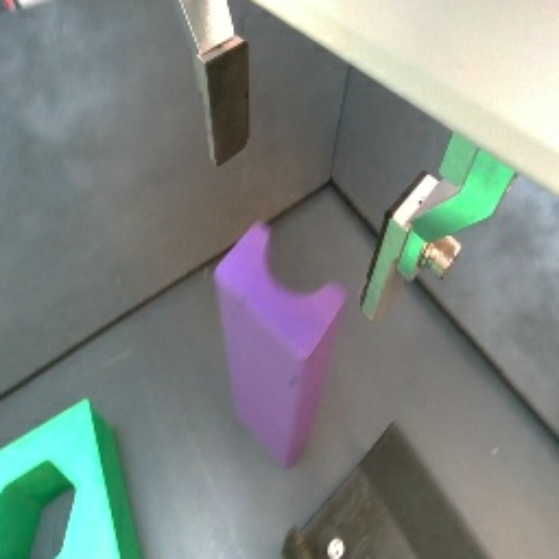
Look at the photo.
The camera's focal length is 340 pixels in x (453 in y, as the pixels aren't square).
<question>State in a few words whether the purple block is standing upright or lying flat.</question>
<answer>Standing upright</answer>
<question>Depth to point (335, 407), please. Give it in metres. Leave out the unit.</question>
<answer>0.300</answer>
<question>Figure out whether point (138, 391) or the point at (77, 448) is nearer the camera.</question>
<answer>point at (77, 448)</answer>
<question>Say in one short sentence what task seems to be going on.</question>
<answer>A gripper seems to be positioned to pick up or place a block inside a grey-walled area.</answer>
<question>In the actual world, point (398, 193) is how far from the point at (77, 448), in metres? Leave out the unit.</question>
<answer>0.340</answer>
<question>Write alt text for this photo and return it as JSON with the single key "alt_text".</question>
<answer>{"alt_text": "A purple block with a curved notch stands on a grey surface near a grey-walled corner, with a green piece with a cutout at lower left and gripper parts at the edges."}</answer>
